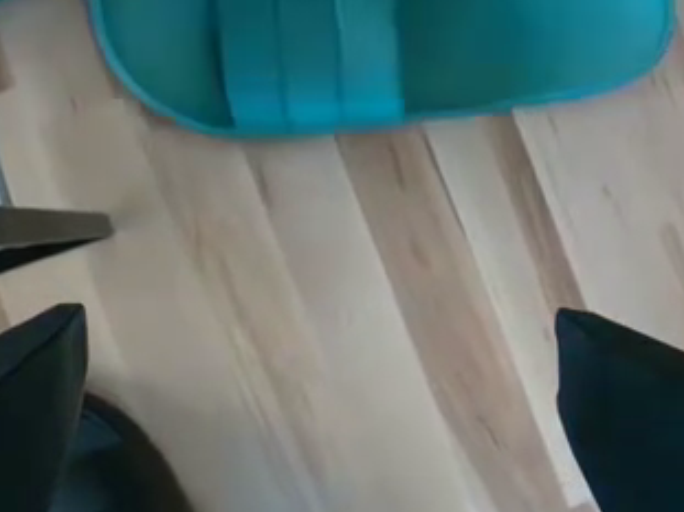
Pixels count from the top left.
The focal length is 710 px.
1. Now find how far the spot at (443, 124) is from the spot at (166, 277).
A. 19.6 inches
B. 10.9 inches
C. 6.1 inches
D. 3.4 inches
C. 6.1 inches
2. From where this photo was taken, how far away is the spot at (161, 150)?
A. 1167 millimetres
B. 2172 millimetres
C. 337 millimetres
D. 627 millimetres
C. 337 millimetres
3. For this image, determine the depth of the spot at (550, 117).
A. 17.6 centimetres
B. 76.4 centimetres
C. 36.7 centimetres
C. 36.7 centimetres
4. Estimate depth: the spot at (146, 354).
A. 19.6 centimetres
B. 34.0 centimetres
B. 34.0 centimetres
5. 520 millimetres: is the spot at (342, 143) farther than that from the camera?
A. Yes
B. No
B. No
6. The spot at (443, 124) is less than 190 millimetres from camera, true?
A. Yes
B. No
B. No
